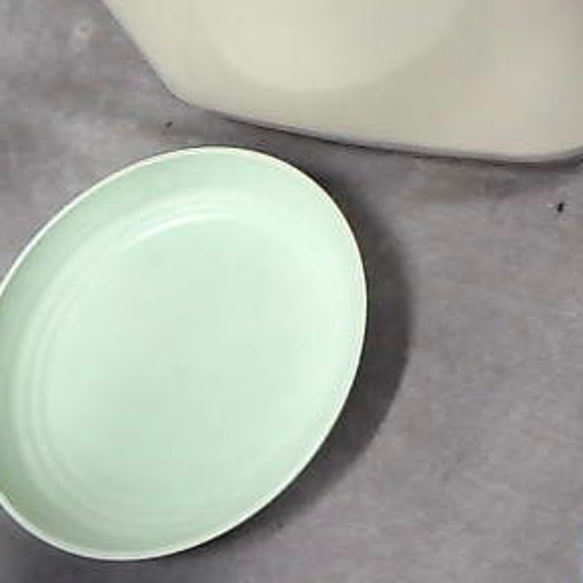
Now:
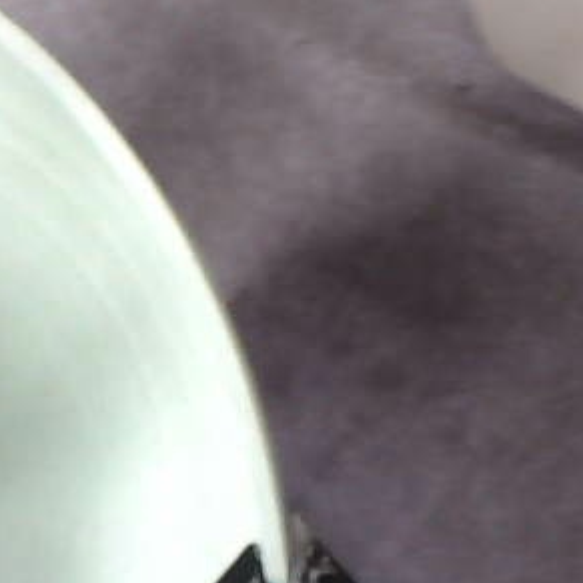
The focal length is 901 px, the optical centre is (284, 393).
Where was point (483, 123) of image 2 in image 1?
[182, 139]
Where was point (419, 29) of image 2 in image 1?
[139, 95]
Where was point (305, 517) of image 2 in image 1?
hidden
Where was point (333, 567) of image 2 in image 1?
on the gripper
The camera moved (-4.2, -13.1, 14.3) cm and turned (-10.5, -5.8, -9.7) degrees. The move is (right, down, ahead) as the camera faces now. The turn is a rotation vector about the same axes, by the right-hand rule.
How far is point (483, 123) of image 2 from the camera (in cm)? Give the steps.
Match in image 1: (182, 139)
Lens distortion: small
Corrected for the turn = (182, 139) rotated by (10.5, 5.8, 9.7) degrees = (331, -56)
Parallax in y = -56 - 123 = -179 px
Pixels from centre = -56 - 393 = -449 px
Depth = (focal length * move down - pixels from centre * move ahead) / parallax = (901 * (-13.1) - (-449) * 14.3) / (-179) = (-11803.1 - (-6420.7)) / (-179) = -5382.4 / (-179) = 30.1 cm
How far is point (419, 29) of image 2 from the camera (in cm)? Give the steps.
Match in image 1: (139, 95)
Lens distortion: small
Corrected for the turn = (139, 95) rotated by (10.5, 5.8, 9.7) degrees = (294, -113)
Parallax in y = -113 - 29 = -142 px
Pixels from centre = -113 - 393 = -506 px
Depth = (focal length * move down - pixels from centre * move ahead) / parallax = (901 * (-13.1) - (-506) * 14.3) / (-142) = (-11803.1 - (-7235.8)) / (-142) = -4567.3 / (-142) = 32.2 cm
